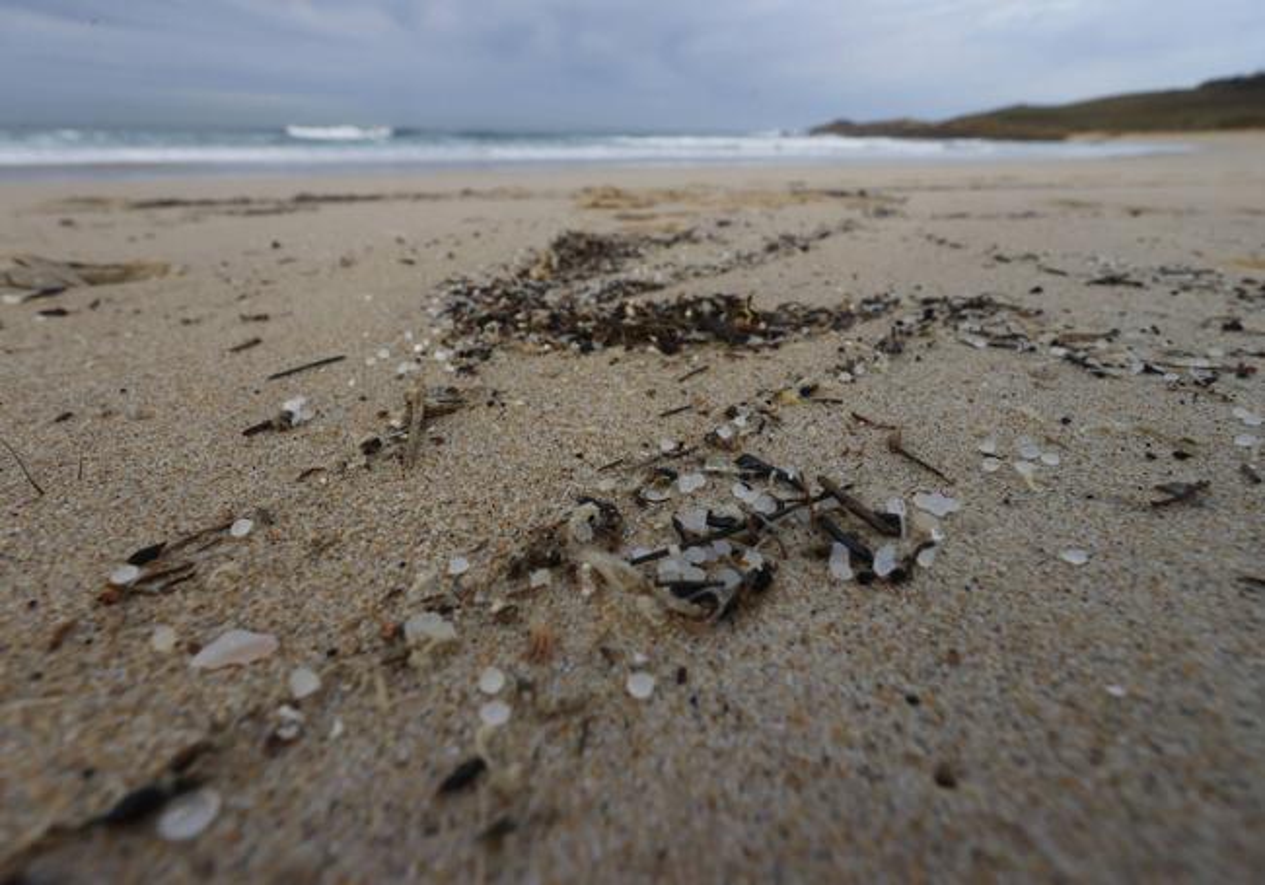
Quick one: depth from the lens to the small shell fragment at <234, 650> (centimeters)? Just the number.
10.3
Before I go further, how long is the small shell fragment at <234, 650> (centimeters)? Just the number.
1.3
